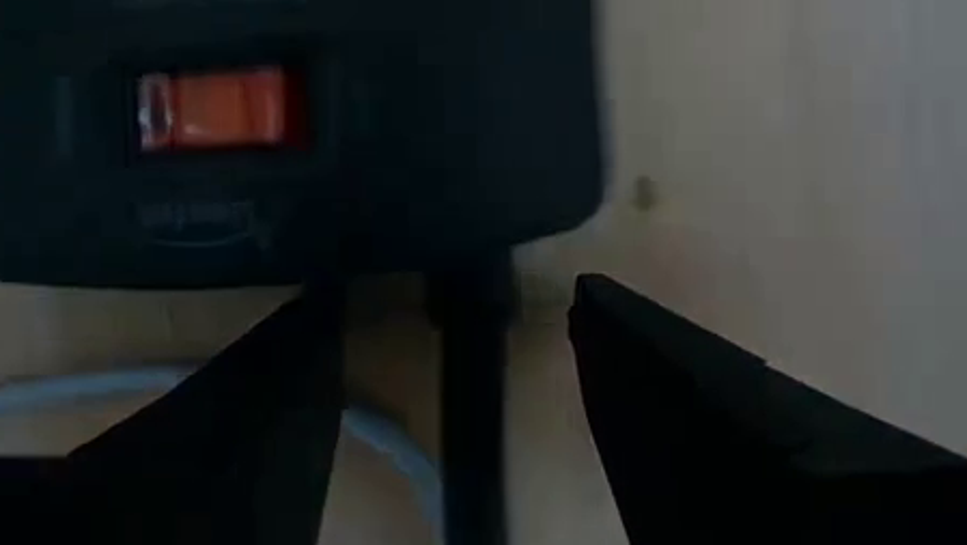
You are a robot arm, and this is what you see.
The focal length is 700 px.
The camera is separated from the orange switch by nine centimetres.
The longest side of the orange switch is approximately two centimetres.
